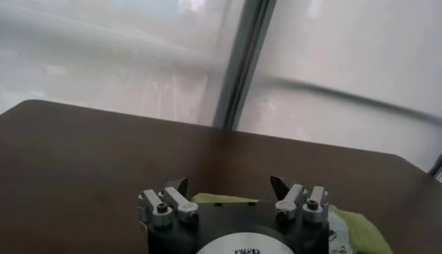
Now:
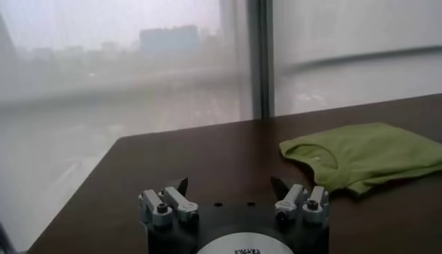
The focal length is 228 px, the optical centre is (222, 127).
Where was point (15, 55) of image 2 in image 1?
out of view
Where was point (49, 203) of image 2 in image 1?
out of view
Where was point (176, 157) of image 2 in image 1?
[99, 159]
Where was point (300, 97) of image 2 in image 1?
[269, 117]
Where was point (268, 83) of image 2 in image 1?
[242, 90]
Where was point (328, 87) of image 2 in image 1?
[300, 113]
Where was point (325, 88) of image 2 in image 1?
[297, 114]
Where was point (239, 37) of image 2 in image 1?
[227, 26]
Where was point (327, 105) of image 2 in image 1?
[293, 132]
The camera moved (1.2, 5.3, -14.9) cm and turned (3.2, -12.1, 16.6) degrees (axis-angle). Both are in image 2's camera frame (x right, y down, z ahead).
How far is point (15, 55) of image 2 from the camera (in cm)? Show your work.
In image 1: out of view, so can't triangulate
Estimated depth: about 77.9 cm
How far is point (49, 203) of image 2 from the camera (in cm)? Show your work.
In image 1: out of view, so can't triangulate
Estimated depth: about 99.6 cm
